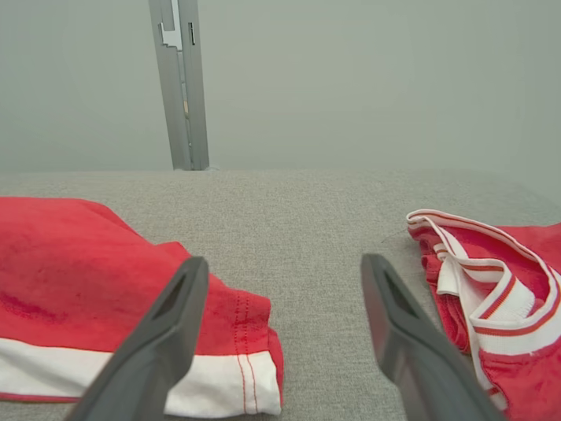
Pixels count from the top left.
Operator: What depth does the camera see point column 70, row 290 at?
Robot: That's 209 mm.
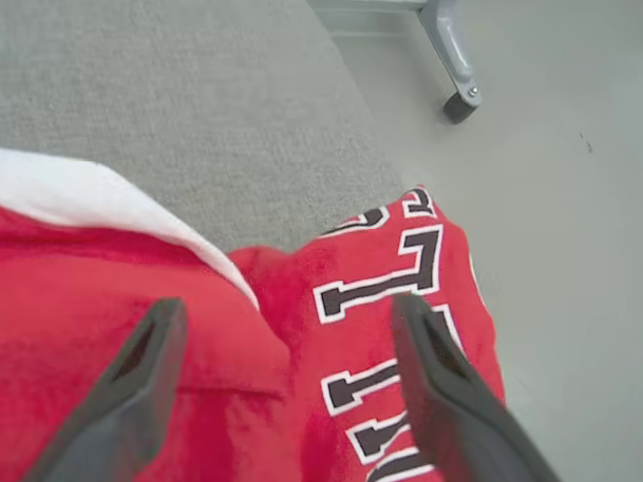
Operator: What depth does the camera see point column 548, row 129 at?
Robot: That's 1097 mm.
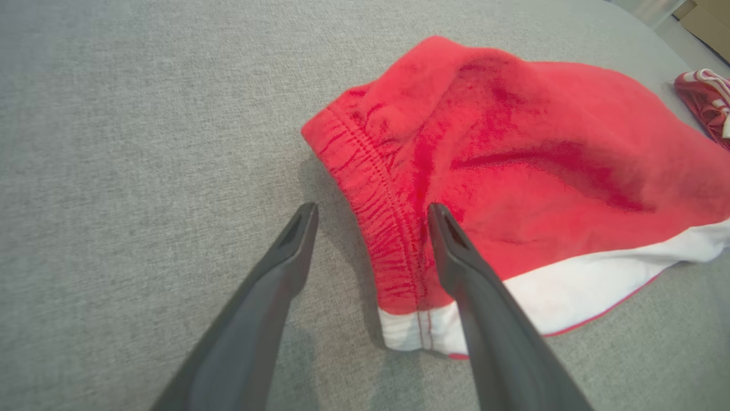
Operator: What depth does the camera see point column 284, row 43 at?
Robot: That's 176 mm.
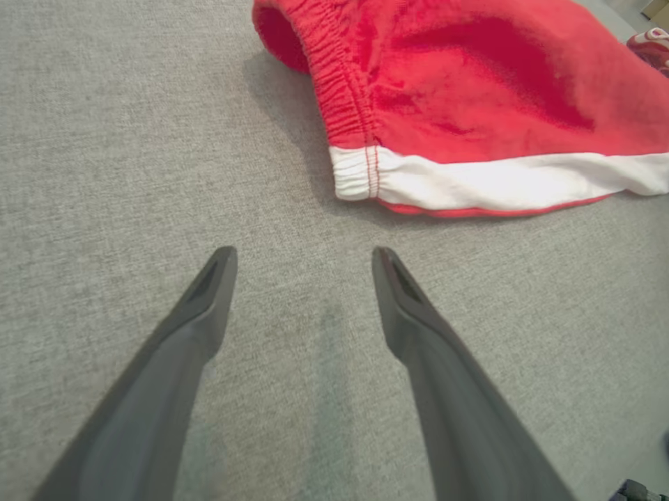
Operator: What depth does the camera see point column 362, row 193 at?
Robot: That's 138 mm.
